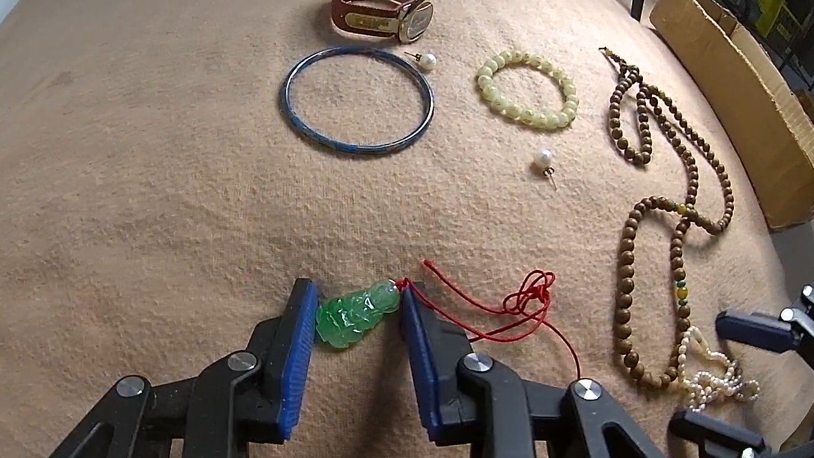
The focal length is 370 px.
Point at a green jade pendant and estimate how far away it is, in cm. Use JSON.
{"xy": [343, 319], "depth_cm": 11.4}
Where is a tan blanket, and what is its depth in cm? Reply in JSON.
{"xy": [112, 199], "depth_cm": 13.2}
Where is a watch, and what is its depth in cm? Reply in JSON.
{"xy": [403, 11], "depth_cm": 17.8}
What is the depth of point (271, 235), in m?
0.131
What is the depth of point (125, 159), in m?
0.142
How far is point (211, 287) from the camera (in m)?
0.119
